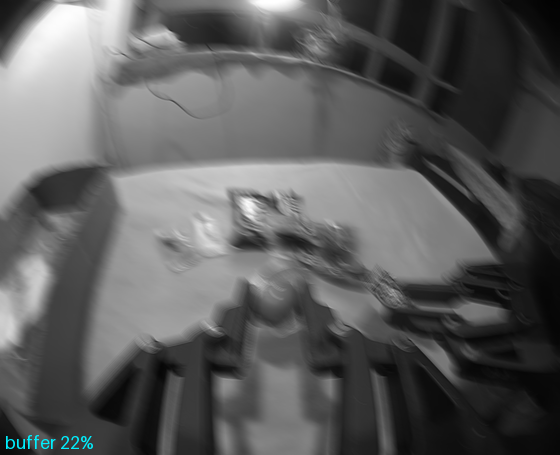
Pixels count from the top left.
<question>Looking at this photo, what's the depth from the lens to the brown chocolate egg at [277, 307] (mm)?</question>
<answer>The brown chocolate egg at [277, 307] has a depth from the camera of 108 millimeters.</answer>
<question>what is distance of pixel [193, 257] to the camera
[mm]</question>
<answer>The distance between the lens and pixel [193, 257] is 189 millimeters.</answer>
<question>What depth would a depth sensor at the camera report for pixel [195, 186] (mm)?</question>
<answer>In this image, the depth of pixel [195, 186] is roughly 264 millimeters.</answer>
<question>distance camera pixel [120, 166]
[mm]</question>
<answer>Pixel [120, 166] is at a depth of 583 millimeters.</answer>
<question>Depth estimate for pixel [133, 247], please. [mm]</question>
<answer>The picture puts pixel [133, 247] at a depth of 183 millimeters.</answer>
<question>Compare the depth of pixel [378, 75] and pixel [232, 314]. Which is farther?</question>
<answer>When pixel [378, 75] and pixel [232, 314] are compared by camera distance, the farther is pixel [378, 75].</answer>
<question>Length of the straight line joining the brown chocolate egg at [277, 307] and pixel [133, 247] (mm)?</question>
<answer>Going straight from the brown chocolate egg at [277, 307] to pixel [133, 247] covers 164 millimeters.</answer>
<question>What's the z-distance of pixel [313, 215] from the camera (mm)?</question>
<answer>From the lens, pixel [313, 215] is about 263 millimeters away.</answer>
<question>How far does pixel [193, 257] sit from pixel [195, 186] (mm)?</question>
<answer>The direct distance between pixel [195, 186] and pixel [193, 257] works out to 116 millimeters.</answer>
